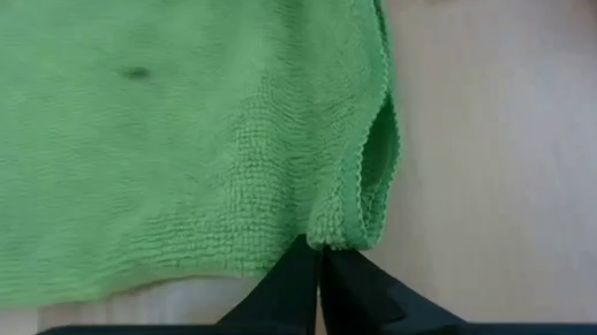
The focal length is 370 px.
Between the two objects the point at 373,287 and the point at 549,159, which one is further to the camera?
the point at 549,159

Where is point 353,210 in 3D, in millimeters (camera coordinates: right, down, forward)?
(15, 12, 103)

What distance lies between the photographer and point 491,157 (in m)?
0.129

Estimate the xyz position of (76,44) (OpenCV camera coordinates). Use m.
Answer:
(-0.089, -0.049, 0.147)

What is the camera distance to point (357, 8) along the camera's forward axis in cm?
13.6

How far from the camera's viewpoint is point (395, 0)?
0.149 metres

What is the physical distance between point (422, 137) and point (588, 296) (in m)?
0.069

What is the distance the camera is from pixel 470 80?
0.138 meters

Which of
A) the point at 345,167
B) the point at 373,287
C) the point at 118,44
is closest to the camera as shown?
the point at 373,287

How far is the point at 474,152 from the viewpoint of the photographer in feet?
0.426

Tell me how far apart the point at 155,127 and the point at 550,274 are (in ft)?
0.461

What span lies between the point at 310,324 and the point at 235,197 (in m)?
0.062

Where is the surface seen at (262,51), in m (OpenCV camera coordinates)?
(-0.014, -0.043, 0.139)

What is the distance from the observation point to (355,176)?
0.354 ft

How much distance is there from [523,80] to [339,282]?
107 millimetres

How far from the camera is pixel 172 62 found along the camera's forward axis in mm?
143

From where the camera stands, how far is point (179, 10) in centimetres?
14.9

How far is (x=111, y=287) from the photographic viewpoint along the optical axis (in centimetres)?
11.8

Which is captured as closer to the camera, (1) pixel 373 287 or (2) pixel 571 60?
(1) pixel 373 287

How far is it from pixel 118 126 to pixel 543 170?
149 mm

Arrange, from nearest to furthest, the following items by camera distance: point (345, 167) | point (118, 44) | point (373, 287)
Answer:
1. point (373, 287)
2. point (345, 167)
3. point (118, 44)

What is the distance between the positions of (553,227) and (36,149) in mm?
182
